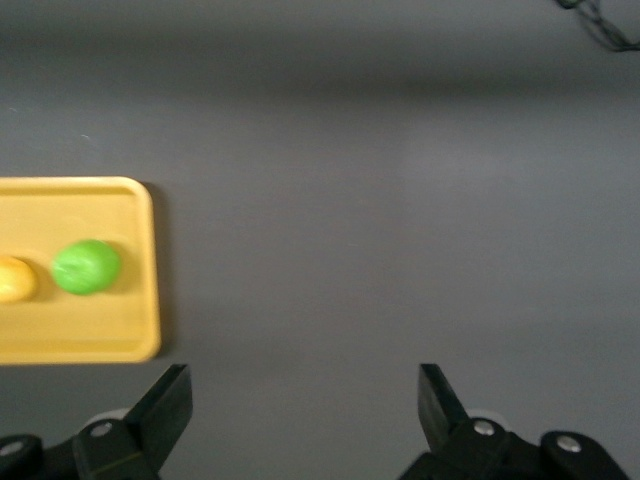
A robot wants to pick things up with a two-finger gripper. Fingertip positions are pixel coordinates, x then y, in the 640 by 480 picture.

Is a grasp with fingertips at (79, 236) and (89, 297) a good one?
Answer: Yes

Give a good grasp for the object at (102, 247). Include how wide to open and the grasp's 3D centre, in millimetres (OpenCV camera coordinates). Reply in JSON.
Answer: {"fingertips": [[77, 235], [101, 296]], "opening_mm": 90, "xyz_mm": [-320, 34, 527]}

